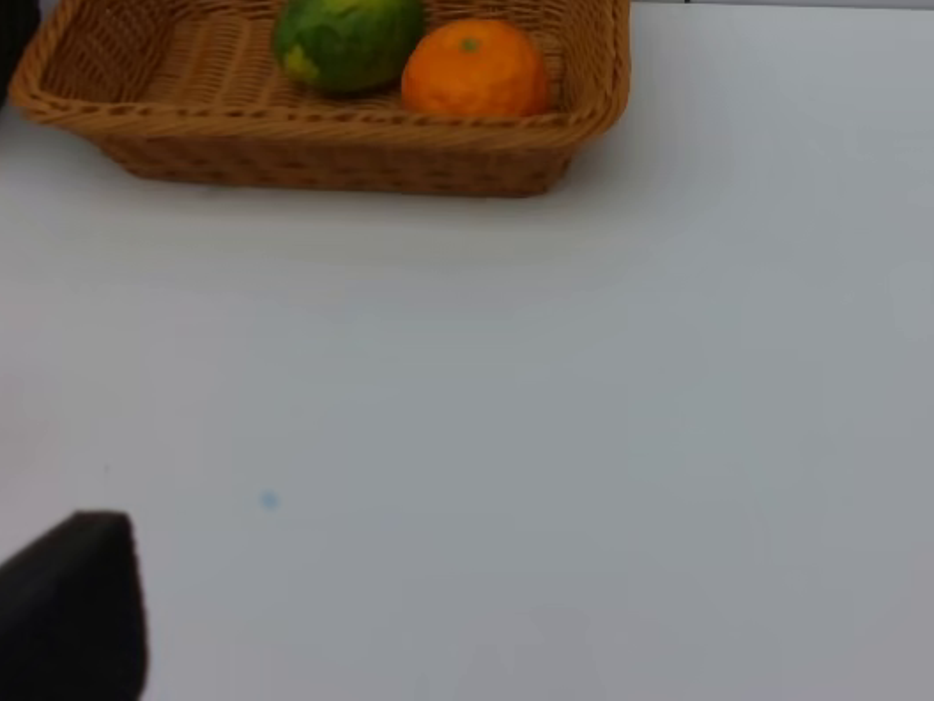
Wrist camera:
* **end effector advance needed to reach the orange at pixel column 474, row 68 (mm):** 425
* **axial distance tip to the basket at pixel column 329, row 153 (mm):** 408
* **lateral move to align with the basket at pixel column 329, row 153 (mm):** left by 92
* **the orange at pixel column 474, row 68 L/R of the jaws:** left
